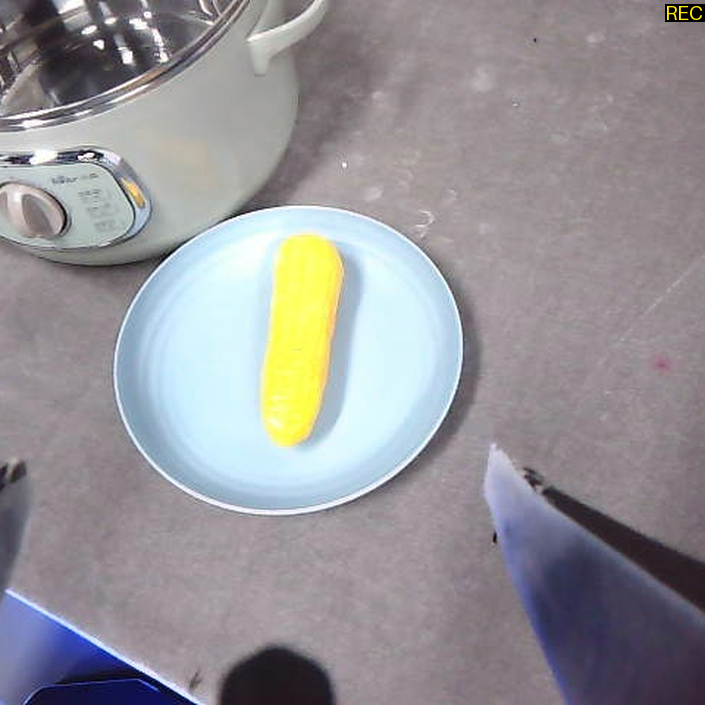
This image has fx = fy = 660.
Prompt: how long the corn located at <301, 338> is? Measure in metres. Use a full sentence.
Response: Taking its longest dimension, the corn located at <301, 338> measures about 0.129 meters.

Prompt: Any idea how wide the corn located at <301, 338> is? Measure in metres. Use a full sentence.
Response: The width of the corn located at <301, 338> is 0.036 meters.

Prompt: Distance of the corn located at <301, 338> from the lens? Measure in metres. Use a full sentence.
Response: From the lens, the corn located at <301, 338> is about 0.360 meters away.

